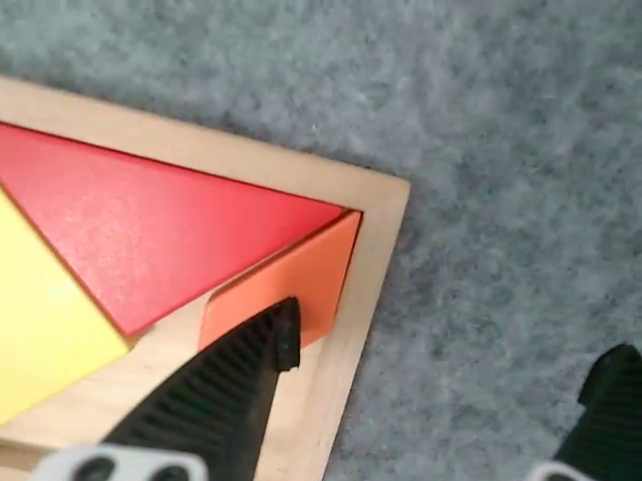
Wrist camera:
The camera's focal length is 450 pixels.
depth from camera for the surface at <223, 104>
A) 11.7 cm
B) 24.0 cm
A
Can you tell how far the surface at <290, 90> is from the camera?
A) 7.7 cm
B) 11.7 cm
B
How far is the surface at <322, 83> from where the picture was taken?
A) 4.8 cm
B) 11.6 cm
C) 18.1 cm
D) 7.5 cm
B
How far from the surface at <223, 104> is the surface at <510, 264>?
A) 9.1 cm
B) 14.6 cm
A
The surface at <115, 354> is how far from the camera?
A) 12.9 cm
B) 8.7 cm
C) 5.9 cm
A
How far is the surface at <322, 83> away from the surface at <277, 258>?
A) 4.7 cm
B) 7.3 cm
A
